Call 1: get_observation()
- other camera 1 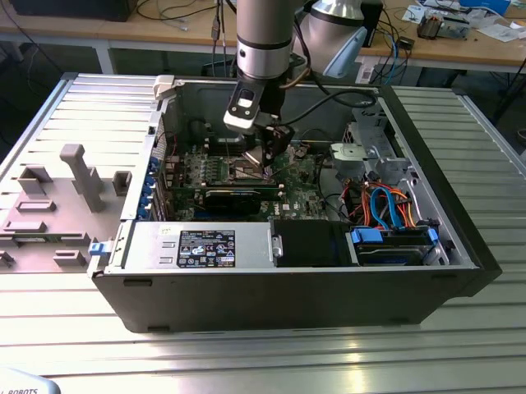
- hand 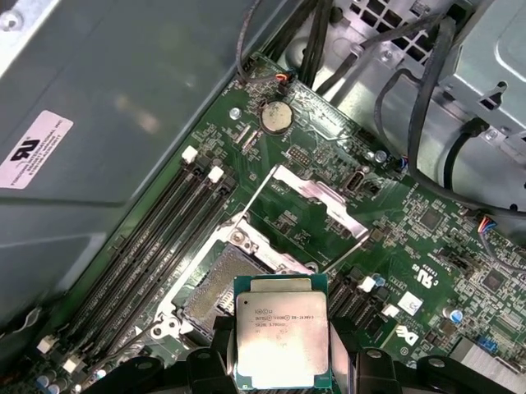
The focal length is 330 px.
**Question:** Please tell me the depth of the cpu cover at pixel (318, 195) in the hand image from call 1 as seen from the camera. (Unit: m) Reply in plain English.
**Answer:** The camera sees the cpu cover at pixel (318, 195) in the hand image from call 1 at a depth of 0.214 m.

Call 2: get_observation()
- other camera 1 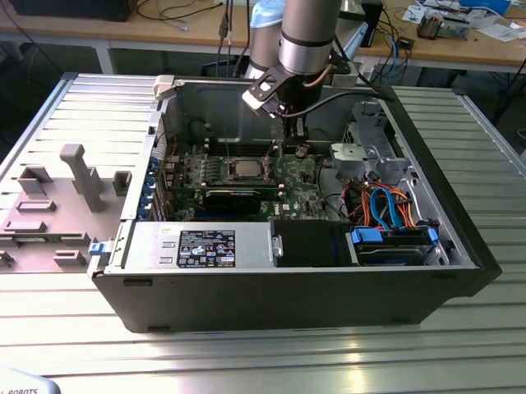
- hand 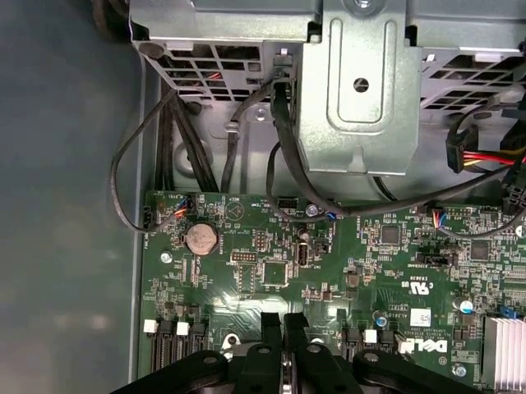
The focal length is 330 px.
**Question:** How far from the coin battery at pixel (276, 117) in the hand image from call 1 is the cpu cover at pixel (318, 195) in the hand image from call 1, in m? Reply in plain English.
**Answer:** A straight line from the cpu cover at pixel (318, 195) in the hand image from call 1 to the coin battery at pixel (276, 117) in the hand image from call 1 would be 0.058 m long.

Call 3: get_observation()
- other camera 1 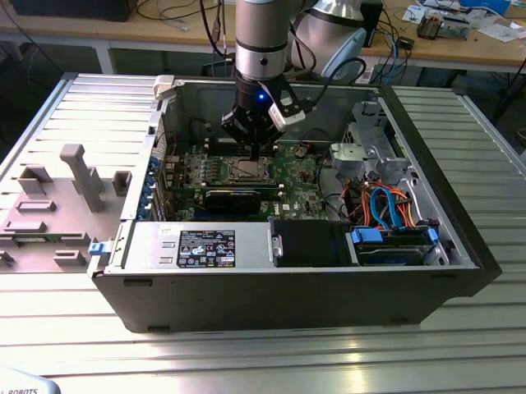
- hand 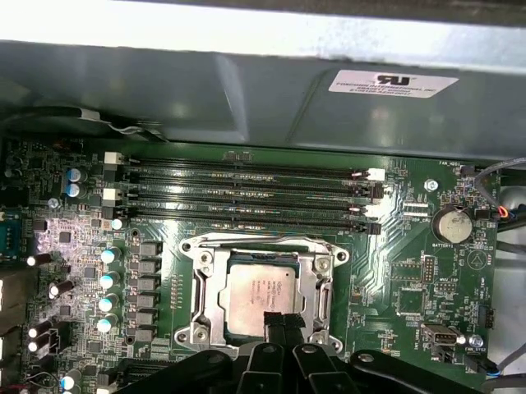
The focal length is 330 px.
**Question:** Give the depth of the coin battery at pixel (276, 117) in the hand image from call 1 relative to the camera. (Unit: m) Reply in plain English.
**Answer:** From the look of it, the coin battery at pixel (276, 117) in the hand image from call 1 is 0.211 m from the camera.

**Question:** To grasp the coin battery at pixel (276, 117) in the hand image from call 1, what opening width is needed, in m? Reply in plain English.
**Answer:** A grasp on the coin battery at pixel (276, 117) in the hand image from call 1 requires a jaw opening of about 0.022 m.

